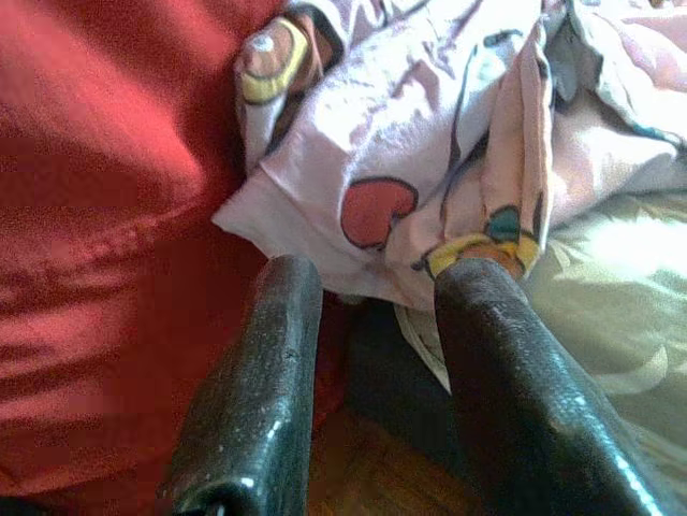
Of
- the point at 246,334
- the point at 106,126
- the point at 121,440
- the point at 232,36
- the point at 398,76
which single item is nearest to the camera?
the point at 246,334

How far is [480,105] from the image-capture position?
0.282 metres

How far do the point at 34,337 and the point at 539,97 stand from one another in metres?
0.323

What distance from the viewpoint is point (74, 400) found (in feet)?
0.992

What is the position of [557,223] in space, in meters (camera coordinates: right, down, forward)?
(0.140, -0.023, 0.284)

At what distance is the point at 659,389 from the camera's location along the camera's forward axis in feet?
0.903

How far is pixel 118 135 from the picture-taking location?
0.676 feet

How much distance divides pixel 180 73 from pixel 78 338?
17.9 cm

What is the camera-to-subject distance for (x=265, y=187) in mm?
280

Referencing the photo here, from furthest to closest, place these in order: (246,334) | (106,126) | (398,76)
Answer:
(398,76) → (106,126) → (246,334)

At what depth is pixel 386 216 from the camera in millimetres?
299

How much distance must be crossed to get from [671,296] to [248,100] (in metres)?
0.294

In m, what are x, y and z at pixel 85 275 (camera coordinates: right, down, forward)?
(-0.154, 0.010, 0.252)

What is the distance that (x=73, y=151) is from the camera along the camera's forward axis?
0.191 m

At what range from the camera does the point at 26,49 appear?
0.154 metres

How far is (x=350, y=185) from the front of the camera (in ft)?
0.925

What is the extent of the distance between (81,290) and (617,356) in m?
0.342

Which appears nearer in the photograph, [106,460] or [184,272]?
[184,272]

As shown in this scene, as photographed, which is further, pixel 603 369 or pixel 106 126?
pixel 603 369

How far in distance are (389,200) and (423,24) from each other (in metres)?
0.143

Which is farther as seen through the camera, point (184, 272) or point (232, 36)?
point (184, 272)

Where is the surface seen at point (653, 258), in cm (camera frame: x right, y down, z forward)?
(20.3, 0.0, 28.3)

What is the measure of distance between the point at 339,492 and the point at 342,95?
0.522m
